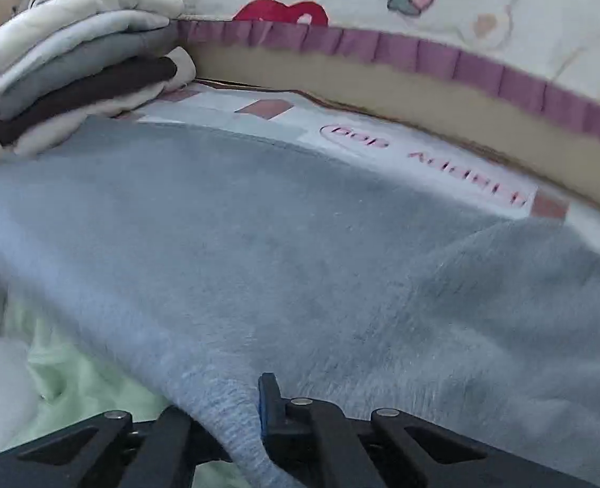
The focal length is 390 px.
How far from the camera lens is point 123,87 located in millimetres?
579

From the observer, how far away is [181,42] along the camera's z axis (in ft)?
2.297

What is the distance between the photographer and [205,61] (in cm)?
70.8

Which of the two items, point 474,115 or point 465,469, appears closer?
point 465,469

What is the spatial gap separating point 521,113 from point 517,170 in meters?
0.075

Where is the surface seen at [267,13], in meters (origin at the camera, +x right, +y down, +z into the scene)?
(-0.040, -0.381, 0.572)

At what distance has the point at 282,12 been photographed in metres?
0.557

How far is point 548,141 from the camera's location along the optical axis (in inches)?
16.86

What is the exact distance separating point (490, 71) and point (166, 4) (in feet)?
1.692

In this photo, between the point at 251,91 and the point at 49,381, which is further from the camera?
the point at 251,91

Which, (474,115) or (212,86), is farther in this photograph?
(212,86)

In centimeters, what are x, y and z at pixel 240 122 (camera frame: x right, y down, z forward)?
(-8.1, -17.4, 54.2)

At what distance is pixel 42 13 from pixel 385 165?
52.0cm

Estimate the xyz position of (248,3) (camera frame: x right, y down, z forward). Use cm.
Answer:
(-7.1, -40.9, 57.8)

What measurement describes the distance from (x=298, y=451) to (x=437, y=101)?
1.713ft

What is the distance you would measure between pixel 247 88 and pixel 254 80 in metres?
0.020

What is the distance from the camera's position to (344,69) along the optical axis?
0.561 meters

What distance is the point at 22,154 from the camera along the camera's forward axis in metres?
0.469

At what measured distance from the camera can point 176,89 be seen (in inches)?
27.46

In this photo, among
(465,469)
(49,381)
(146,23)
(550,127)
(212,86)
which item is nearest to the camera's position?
(465,469)

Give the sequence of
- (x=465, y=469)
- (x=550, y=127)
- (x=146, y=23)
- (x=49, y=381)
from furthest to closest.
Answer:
1. (x=146, y=23)
2. (x=550, y=127)
3. (x=49, y=381)
4. (x=465, y=469)

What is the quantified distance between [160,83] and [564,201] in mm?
661

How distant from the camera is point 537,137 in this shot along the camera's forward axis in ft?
1.432
